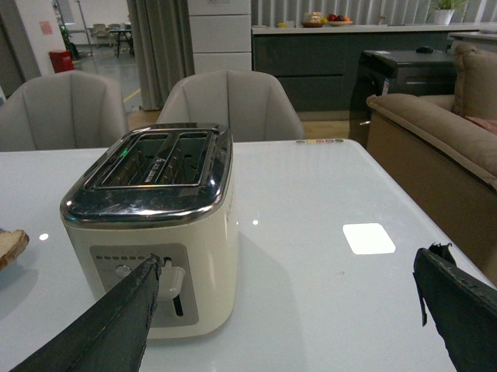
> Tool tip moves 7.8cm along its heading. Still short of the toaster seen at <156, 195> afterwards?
yes
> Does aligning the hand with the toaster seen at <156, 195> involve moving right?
no
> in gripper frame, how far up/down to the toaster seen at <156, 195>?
down 7.3cm
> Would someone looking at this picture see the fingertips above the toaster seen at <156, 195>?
no
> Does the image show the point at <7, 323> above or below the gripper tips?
below
